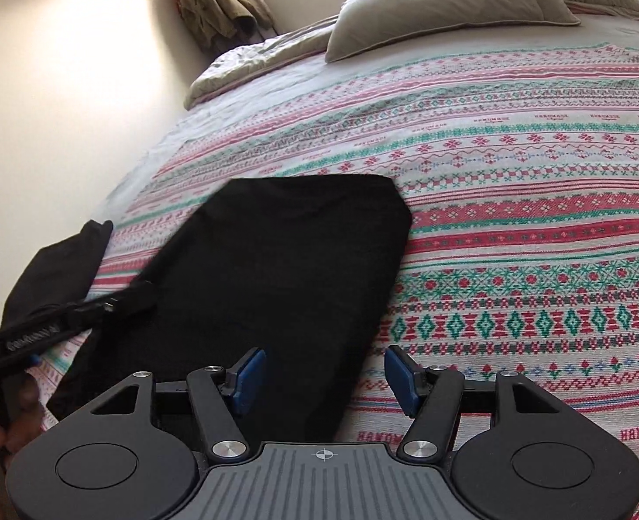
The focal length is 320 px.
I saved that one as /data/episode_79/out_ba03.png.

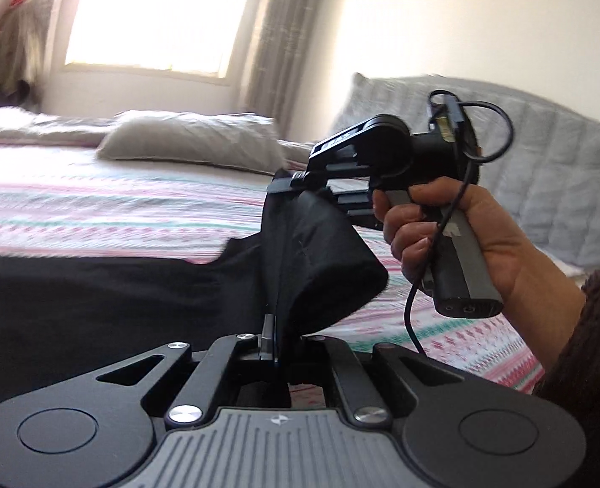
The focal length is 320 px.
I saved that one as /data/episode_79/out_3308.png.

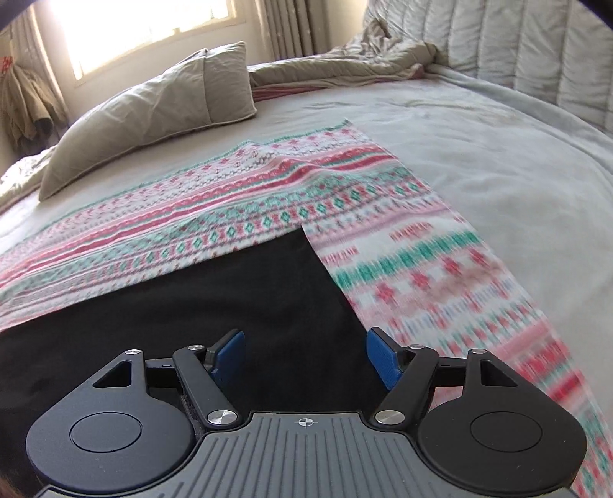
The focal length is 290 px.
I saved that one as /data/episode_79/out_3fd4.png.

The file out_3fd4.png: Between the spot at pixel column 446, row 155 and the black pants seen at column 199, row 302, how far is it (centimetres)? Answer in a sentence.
It's about 33.4 cm.
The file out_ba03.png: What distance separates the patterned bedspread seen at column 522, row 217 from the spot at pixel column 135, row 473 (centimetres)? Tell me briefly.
24.5 cm or so.
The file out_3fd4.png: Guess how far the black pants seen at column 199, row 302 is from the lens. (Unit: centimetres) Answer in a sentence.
It's about 20.1 cm away.
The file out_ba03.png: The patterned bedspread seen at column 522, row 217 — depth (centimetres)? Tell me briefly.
19.6 cm, roughly.
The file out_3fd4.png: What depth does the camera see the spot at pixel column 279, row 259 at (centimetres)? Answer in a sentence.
The depth is 22.2 cm.
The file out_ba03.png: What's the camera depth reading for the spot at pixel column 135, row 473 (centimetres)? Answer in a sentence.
The depth is 4.3 cm.
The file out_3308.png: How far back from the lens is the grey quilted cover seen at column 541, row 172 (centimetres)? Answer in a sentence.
It's roughly 87.5 cm from the lens.
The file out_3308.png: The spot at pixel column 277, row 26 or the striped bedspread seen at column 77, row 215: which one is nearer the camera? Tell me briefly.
the striped bedspread seen at column 77, row 215
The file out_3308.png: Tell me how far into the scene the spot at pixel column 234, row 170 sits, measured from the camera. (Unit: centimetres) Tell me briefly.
Somewhere near 96.1 cm.
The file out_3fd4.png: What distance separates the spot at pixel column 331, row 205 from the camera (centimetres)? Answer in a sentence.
The camera is 26.4 cm from the spot at pixel column 331, row 205.
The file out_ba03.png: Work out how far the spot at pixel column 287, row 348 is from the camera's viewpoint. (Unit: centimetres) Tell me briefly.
Maybe 17.6 cm.
